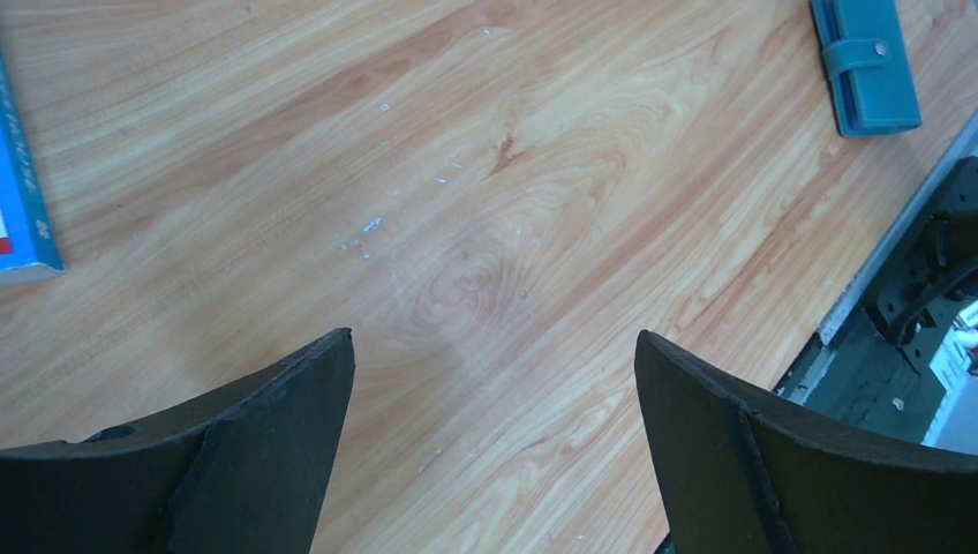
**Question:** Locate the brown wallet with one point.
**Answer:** I don't see any brown wallet in this image.

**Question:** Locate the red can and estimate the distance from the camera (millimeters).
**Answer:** I don't see a red can.

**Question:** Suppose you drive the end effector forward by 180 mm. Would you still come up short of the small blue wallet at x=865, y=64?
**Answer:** yes

